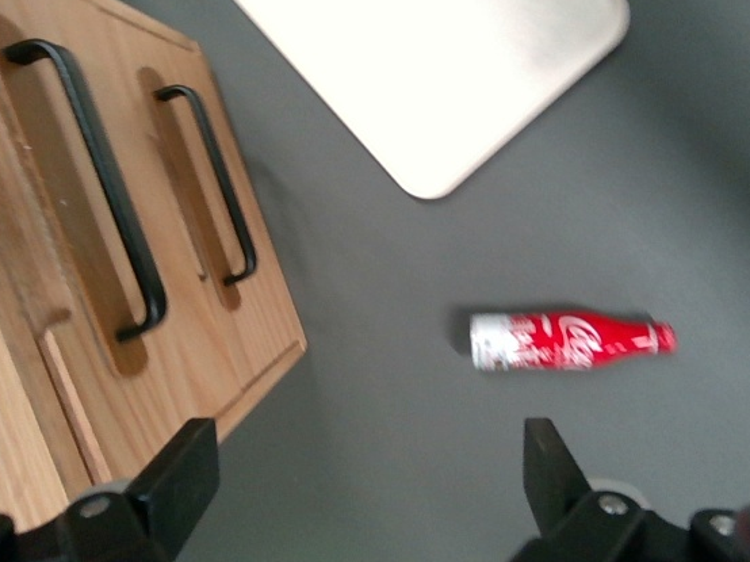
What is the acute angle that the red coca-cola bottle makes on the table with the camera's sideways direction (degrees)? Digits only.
5
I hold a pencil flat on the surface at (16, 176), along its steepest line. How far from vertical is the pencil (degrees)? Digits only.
7
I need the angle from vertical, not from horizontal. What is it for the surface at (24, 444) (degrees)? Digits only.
89
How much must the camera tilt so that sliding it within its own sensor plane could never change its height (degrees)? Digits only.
16
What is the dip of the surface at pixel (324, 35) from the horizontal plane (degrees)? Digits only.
1
